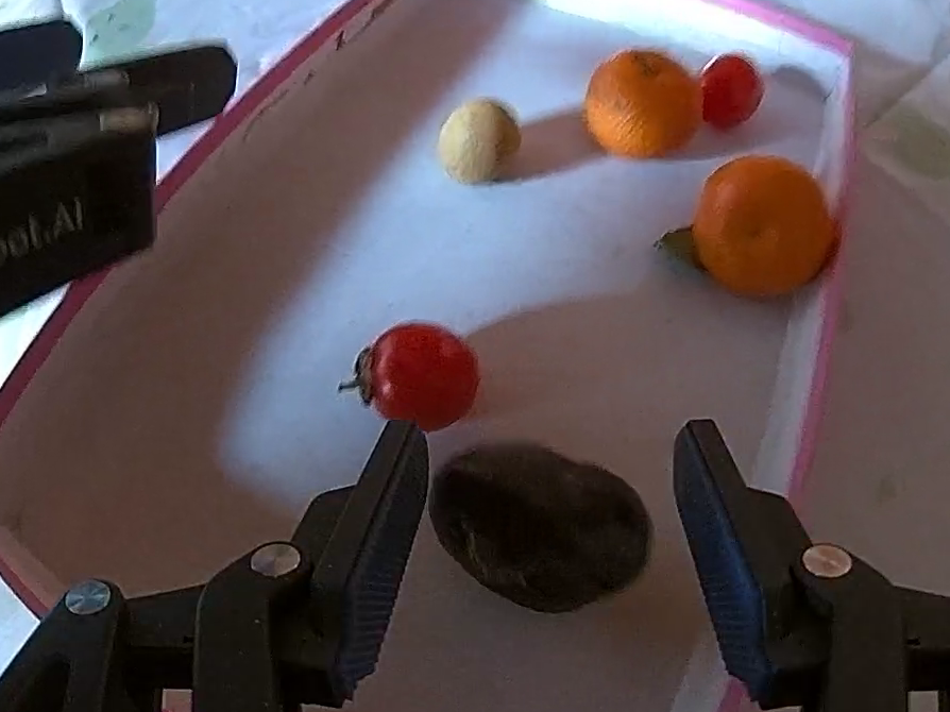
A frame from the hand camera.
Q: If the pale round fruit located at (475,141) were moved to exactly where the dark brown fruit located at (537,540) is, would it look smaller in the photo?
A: no
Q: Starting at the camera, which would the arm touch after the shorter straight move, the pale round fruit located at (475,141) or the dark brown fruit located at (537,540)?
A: the dark brown fruit
